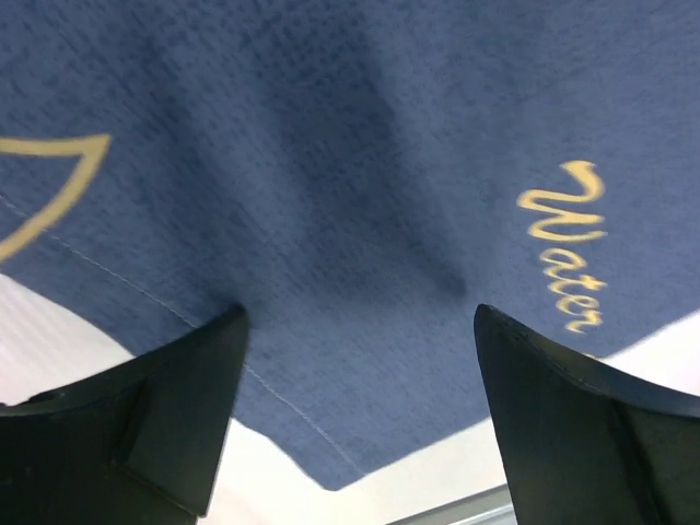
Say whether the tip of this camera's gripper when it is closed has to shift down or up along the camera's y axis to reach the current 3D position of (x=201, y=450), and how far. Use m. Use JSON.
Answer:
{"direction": "down", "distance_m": 0.029}

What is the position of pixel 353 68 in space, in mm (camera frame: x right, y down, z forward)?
(0, -50, 108)

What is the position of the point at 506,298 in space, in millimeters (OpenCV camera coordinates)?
(58, 13, 164)

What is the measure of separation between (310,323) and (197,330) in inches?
1.86

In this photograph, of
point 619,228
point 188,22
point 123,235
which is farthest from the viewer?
point 619,228

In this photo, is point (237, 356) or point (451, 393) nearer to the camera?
point (237, 356)

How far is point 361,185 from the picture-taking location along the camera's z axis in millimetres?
127

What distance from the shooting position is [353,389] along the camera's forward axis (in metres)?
0.184

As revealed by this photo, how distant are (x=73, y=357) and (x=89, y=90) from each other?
9.2 centimetres

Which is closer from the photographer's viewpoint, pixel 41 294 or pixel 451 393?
pixel 41 294

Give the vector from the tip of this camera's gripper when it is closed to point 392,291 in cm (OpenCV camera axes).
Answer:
(1.2, -0.9, 0.3)

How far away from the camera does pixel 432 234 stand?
139 mm

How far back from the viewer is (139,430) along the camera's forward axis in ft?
0.258

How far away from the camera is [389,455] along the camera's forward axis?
0.728ft

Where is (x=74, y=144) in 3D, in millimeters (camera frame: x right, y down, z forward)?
(-70, -30, 106)

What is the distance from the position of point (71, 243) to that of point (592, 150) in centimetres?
16.0

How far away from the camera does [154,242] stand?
0.413 feet

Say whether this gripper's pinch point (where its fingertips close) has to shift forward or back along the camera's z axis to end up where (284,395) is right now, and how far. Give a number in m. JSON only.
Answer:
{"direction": "forward", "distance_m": 0.029}

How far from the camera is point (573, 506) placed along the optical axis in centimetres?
8.0

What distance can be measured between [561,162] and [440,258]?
49 mm

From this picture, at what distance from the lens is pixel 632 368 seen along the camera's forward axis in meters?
0.220

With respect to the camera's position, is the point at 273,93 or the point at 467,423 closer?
the point at 273,93

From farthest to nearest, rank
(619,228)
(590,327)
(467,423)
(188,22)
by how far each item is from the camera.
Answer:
(467,423) → (590,327) → (619,228) → (188,22)

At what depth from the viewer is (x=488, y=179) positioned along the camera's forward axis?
0.131 meters

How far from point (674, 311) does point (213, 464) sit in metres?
0.204

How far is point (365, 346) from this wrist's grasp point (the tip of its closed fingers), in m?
0.024
